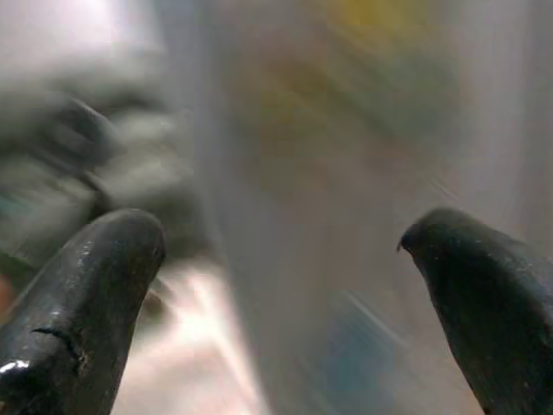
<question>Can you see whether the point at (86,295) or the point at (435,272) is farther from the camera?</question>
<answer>The point at (435,272), it's more distant.</answer>
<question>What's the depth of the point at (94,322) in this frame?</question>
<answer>That's 6.6 centimeters.</answer>
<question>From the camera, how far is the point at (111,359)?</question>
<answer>7.0 centimeters, roughly.</answer>
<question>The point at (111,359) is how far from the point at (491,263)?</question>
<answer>Roughly 6.9 centimeters in a straight line.</answer>
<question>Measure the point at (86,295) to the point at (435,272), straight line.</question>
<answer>Estimated: 7.1 centimeters.</answer>
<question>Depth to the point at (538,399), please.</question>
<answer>About 6.4 centimeters from the camera.</answer>
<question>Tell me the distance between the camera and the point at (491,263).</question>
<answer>7.5 centimeters or so.</answer>
